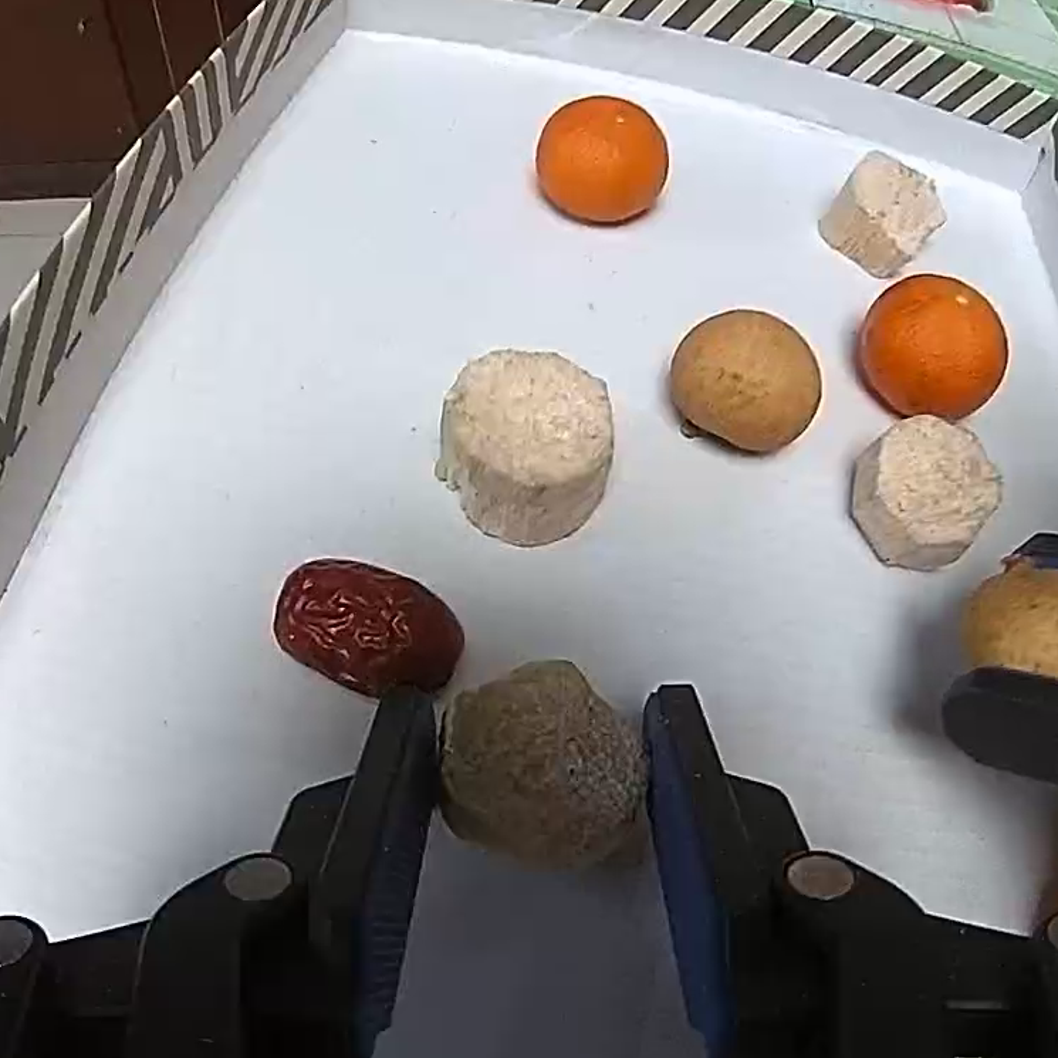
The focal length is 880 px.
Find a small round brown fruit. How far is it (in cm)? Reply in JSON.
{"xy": [747, 384], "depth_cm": 15.1}
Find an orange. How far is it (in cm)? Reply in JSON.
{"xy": [597, 146], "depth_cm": 18.2}
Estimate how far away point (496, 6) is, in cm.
22.5
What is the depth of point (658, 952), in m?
0.116
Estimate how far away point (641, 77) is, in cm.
23.4
